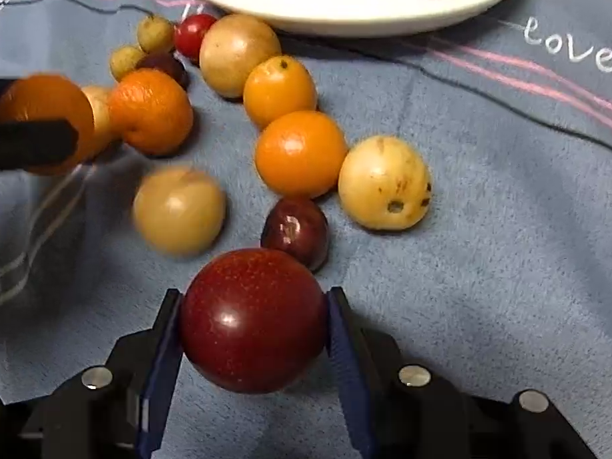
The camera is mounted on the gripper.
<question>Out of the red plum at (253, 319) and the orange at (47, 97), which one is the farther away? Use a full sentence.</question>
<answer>Given the red plum at (253, 319) and the orange at (47, 97), the farther one from the lens is the orange.</answer>
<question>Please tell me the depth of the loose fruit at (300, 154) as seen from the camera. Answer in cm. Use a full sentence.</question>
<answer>The range from the camera to the loose fruit at (300, 154) is 16.3 centimetres.</answer>
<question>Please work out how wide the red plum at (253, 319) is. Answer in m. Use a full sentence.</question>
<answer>The red plum at (253, 319) has a width of 0.039 metres.</answer>
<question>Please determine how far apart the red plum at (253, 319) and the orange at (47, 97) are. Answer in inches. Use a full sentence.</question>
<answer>A straight line from the red plum at (253, 319) to the orange at (47, 97) would be 4.6 inches long.</answer>
